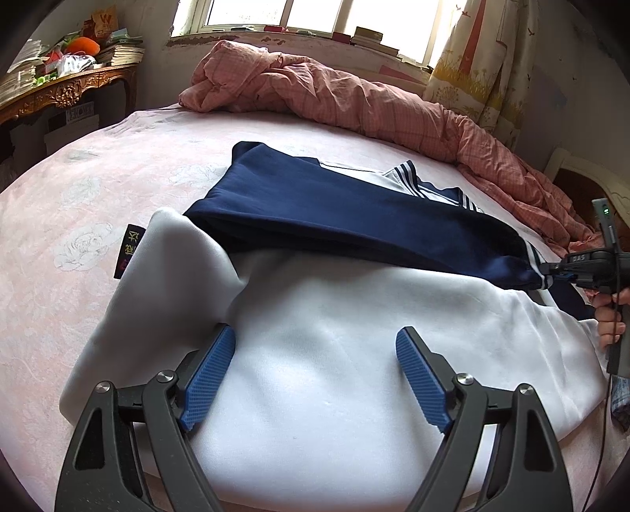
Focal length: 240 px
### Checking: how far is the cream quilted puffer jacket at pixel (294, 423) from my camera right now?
I can't answer that: there isn't a cream quilted puffer jacket in the photo.

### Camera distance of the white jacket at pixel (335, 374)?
The depth is 100 millimetres.

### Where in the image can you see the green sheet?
There isn't a green sheet in this view.

